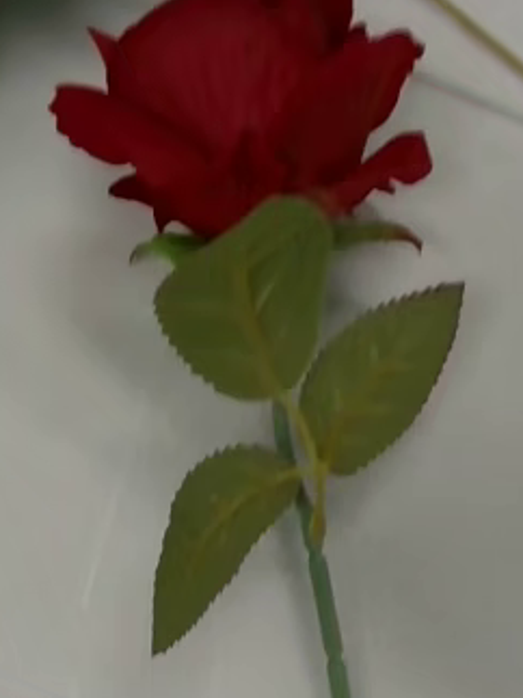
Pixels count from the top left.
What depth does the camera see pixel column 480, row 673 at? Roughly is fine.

I'd say 25 centimeters.

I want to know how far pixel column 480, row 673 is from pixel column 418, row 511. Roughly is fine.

5 centimeters or so.

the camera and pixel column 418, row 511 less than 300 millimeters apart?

yes

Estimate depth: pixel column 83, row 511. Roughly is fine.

That's 25 centimeters.

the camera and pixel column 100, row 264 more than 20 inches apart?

no

